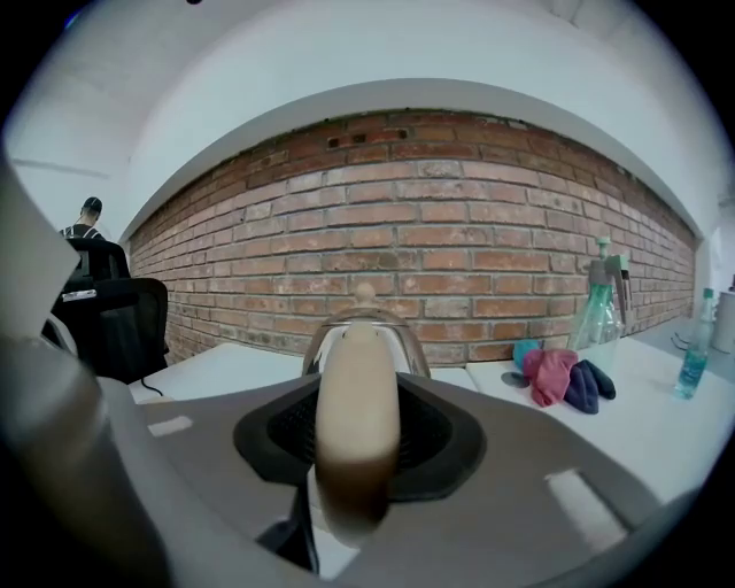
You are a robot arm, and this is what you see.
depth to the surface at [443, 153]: 0.37 metres
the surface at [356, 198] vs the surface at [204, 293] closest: The surface at [356, 198]
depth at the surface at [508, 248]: 0.37 metres
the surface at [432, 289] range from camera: 0.41 metres
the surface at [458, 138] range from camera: 0.36 metres
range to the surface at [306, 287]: 0.48 metres
